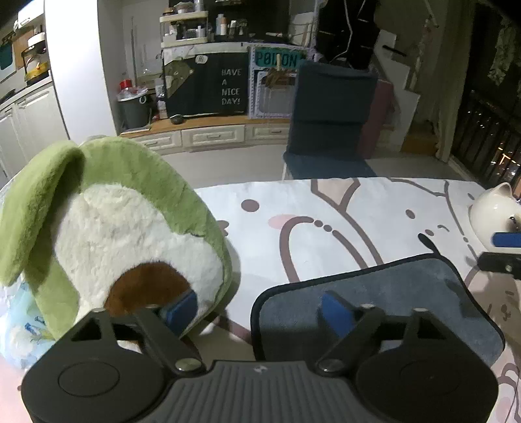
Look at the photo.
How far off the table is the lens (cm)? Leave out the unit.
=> 21.6
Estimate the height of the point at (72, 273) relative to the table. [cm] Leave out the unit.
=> 10.6
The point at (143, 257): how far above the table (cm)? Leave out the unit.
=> 9.4
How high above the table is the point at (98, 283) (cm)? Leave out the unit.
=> 9.5
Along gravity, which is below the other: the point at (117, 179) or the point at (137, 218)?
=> point at (137, 218)
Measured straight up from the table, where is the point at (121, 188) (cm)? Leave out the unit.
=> 12.9
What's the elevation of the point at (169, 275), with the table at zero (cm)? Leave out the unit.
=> 7.7
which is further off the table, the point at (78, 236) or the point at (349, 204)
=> point at (78, 236)
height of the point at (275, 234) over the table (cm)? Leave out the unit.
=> 0.0
